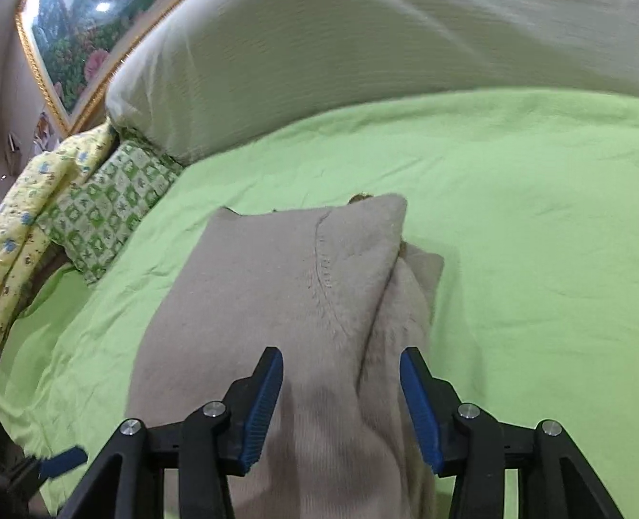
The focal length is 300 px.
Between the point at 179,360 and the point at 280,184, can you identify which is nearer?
the point at 179,360

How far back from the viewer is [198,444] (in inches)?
2.41

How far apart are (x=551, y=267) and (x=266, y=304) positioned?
0.200 metres

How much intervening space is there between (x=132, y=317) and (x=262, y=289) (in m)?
0.260

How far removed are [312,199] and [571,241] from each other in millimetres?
265

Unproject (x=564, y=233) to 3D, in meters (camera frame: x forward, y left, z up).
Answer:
(0.173, -0.191, 0.024)

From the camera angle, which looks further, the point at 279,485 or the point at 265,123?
the point at 265,123

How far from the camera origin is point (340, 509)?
0.285 ft

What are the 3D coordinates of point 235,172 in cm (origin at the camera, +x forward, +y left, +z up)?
(45.5, 13.7, 14.1)

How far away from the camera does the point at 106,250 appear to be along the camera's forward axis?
497 millimetres

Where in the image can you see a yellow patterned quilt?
(23,231)

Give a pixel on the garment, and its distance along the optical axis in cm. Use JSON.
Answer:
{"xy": [305, 307], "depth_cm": 16.4}

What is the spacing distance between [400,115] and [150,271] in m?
0.424

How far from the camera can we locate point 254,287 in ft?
0.646

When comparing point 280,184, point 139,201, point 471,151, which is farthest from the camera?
point 139,201

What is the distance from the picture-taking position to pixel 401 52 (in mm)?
313

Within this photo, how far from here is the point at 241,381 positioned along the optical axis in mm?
94

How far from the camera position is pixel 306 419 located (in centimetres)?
11.6

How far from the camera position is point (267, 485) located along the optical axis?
3.94 inches
